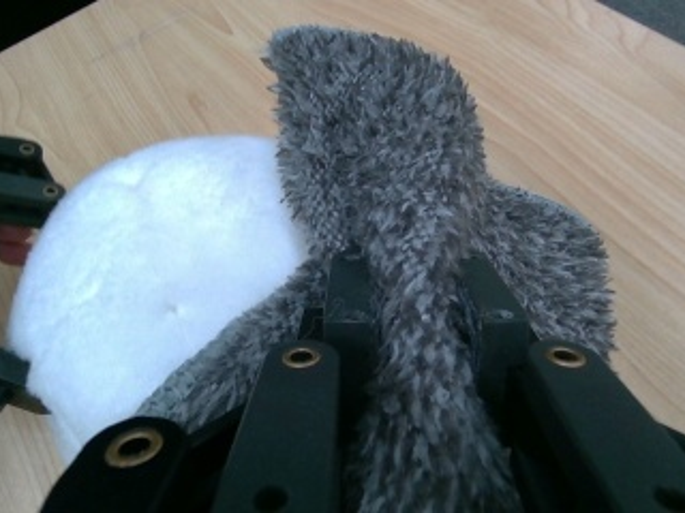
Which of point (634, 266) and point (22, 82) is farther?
point (22, 82)

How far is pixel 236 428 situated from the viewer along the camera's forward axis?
0.070 metres

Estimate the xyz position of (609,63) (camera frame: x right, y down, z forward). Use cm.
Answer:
(16.2, -11.8, 27.3)

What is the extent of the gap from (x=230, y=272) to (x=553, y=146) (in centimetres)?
20.5

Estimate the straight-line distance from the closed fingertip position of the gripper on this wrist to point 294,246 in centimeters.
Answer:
3.1

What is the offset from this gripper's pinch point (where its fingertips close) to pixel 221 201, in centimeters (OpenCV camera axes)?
(-5.2, -2.3, 3.5)

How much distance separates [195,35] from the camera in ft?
1.150

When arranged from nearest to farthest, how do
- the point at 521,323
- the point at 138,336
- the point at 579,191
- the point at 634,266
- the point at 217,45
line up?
1. the point at 521,323
2. the point at 138,336
3. the point at 634,266
4. the point at 579,191
5. the point at 217,45

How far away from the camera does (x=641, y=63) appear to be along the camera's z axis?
26.8 cm

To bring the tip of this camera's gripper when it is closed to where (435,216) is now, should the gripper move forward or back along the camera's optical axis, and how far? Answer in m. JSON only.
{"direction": "back", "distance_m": 0.022}

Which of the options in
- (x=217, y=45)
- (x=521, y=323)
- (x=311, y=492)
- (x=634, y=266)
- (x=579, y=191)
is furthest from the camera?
(x=217, y=45)

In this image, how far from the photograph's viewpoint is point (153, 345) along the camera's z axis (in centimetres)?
12.7

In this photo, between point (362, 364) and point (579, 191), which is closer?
point (362, 364)

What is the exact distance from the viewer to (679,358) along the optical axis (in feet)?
0.627

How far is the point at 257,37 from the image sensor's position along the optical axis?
0.338 meters

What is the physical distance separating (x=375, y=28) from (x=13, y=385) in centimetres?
29.1

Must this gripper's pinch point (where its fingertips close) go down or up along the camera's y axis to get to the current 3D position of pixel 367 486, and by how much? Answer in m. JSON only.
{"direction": "down", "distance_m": 0.029}

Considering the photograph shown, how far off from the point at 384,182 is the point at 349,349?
0.129 feet

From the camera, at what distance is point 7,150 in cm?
18.5

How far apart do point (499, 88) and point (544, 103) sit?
0.093 feet

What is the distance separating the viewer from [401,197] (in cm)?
9.4

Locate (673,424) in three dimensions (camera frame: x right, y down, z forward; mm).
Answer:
(134, 68, 180)

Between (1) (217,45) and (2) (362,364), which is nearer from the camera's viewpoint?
(2) (362,364)

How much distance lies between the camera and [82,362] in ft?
0.459

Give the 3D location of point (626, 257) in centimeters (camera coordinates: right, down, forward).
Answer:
(13.7, 0.0, 21.6)

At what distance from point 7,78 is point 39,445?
287 mm

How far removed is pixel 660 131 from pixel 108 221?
272mm
